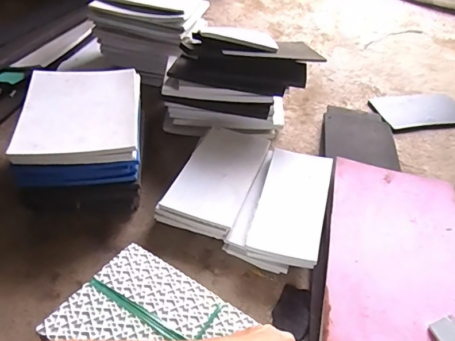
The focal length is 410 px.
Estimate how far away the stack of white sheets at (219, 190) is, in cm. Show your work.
Edge pixels: (235, 131), (188, 230)
True size ~ 24.9 cm
Size in the image = sqrt((235 - 188)**2 + (230 - 131)**2) = 110 px
Depth = focal length * true size / size in the image = 410 * 24.9 / 110 = 92.8 cm
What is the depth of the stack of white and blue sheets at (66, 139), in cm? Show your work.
Edge pixels: (77, 71), (77, 207)
True size ~ 30.1 cm
Size in the image = 207 - 71 = 136 px
Depth = focal length * true size / size in the image = 410 * 30.1 / 136 = 90.7 cm
